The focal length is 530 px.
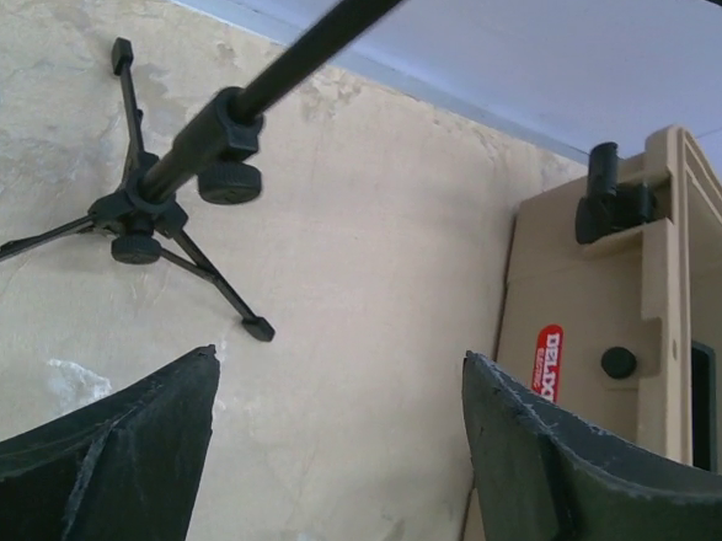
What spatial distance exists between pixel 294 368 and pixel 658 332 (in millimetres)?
253

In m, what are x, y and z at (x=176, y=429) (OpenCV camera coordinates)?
(-0.040, 0.034, 0.114)

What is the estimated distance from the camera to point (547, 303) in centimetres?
46.8

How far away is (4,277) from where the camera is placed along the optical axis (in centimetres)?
26.0

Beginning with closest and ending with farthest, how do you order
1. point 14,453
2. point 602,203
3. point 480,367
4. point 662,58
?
point 14,453
point 480,367
point 602,203
point 662,58

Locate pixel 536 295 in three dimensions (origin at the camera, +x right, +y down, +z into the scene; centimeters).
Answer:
(16.2, 2.3, 48.3)

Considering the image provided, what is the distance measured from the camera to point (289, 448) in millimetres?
342

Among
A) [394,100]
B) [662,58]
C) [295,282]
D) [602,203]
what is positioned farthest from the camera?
[662,58]

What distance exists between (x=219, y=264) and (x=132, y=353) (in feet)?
0.248

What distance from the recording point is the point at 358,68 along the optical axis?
0.462 m

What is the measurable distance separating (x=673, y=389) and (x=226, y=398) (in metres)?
0.281

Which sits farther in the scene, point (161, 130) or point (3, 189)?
point (161, 130)

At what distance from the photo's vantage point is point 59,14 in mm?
303

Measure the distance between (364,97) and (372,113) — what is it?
0.58 inches

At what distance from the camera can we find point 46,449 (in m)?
0.078

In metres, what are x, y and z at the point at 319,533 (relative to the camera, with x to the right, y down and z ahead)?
(-0.027, 0.172, 0.342)

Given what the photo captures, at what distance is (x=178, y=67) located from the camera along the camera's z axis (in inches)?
13.62

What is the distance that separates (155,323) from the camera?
0.993ft

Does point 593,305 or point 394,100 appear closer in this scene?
point 593,305

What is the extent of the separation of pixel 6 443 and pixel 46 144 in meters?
0.249

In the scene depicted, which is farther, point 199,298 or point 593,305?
point 593,305

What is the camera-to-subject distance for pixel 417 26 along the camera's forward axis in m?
0.451

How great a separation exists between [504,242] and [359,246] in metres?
0.203
